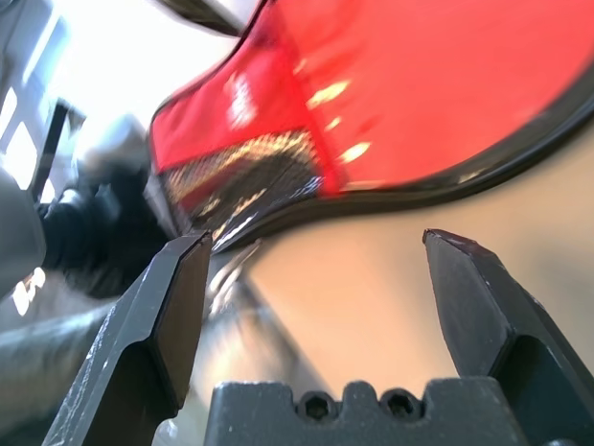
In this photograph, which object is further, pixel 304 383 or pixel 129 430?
pixel 304 383

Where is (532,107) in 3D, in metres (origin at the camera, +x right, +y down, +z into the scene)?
(0.097, -0.048, 0.157)

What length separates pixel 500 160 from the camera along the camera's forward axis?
158mm

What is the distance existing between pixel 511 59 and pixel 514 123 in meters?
0.032

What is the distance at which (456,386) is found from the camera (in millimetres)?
63

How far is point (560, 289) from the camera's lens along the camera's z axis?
0.510 feet

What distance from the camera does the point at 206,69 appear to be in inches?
10.09

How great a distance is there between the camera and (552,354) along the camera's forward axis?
0.236ft

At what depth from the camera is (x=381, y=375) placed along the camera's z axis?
190mm

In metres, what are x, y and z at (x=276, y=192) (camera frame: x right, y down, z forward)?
(-0.011, -0.017, 0.208)

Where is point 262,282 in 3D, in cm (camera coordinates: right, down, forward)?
(-2.1, 3.6, 22.8)

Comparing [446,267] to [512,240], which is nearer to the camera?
[446,267]

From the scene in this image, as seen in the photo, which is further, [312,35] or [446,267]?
[312,35]

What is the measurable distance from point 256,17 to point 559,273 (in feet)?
0.679

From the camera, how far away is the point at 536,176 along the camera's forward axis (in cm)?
16.1

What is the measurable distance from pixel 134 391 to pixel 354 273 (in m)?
0.140

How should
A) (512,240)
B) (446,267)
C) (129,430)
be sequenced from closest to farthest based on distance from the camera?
(129,430)
(446,267)
(512,240)

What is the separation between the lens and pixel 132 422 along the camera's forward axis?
7.4 cm

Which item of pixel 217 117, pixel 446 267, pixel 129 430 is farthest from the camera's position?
pixel 217 117

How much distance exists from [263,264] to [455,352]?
0.460 ft

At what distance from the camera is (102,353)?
0.072m

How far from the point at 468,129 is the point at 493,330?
113mm

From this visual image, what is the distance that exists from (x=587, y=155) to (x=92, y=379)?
184 mm
